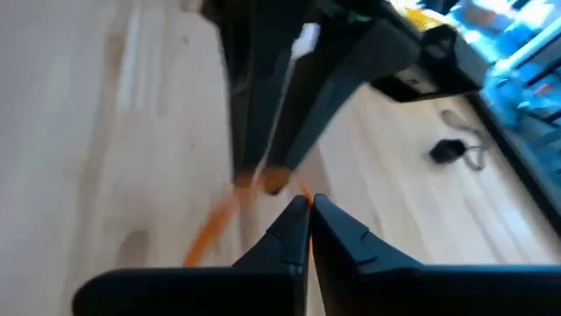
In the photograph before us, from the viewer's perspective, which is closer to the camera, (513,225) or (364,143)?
(364,143)

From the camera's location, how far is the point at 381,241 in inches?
2.70

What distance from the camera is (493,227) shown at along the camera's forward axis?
12.44 inches

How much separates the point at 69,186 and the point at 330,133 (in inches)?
8.65

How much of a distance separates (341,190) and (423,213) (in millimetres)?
95

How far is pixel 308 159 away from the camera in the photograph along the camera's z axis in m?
0.262

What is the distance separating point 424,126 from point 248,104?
1.123 feet

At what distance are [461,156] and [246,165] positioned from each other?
0.328 metres

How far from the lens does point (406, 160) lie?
322 millimetres

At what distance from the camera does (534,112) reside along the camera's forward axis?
276.1cm

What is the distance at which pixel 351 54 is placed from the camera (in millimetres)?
105

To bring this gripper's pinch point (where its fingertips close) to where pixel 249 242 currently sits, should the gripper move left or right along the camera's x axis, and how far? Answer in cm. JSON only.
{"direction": "left", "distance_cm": 3.6}

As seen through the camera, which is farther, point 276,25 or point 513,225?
point 513,225

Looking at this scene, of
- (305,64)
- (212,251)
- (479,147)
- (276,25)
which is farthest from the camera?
(479,147)

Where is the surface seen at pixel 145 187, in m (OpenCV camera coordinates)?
(-0.094, 0.020, 0.191)

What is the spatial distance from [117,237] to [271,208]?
0.340 ft

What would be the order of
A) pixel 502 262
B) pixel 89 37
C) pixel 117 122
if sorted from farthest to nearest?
pixel 502 262, pixel 89 37, pixel 117 122

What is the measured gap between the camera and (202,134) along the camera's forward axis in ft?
0.761

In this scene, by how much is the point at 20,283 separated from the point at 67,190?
52 mm

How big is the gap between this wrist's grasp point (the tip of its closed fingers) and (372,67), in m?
0.058

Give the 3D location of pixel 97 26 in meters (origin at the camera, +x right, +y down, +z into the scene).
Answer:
(-0.167, -0.117, 0.250)

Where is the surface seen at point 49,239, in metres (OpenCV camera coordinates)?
(-0.130, 0.044, 0.155)

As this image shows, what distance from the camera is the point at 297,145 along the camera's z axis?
10.7cm

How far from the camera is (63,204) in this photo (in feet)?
0.545

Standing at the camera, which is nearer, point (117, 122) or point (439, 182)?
point (117, 122)

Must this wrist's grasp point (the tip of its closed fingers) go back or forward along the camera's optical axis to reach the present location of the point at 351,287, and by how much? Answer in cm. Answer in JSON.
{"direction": "back", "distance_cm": 4.9}

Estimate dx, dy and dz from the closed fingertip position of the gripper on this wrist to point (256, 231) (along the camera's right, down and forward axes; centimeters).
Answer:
(-3.2, 3.4, 9.5)
